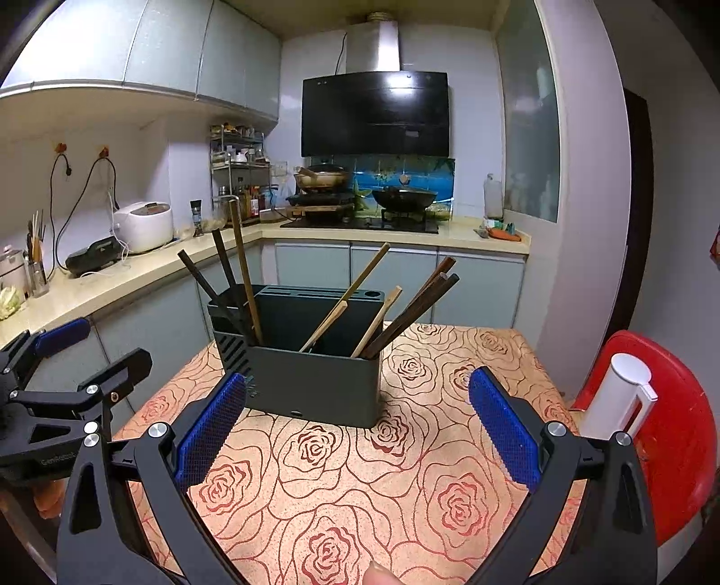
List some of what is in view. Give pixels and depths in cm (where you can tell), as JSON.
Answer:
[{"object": "dark grey utensil holder", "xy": [315, 378], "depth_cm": 30.8}, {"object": "white bottle", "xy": [626, 392]}, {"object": "red stool", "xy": [675, 432]}]

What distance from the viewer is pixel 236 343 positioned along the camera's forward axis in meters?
0.311

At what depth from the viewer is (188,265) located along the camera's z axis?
235 mm

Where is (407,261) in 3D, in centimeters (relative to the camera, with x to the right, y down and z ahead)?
(20.5, -13.9, 111.4)

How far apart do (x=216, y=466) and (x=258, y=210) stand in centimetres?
147.8

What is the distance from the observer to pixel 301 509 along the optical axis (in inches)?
8.54

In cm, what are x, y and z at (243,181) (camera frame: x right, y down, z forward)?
(-66.5, -66.5, 142.7)

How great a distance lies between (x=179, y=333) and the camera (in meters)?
0.791

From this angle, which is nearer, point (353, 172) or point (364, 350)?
point (364, 350)

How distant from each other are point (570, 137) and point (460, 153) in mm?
872

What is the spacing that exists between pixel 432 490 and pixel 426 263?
3.110 feet

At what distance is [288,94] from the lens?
56.43 inches

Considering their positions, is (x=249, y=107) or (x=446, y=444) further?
(x=249, y=107)

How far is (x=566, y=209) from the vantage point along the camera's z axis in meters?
0.646

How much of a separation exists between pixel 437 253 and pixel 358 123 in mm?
883

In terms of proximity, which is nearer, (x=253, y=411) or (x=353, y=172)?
(x=253, y=411)

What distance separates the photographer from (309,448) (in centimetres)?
29.7

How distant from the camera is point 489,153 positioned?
1317mm
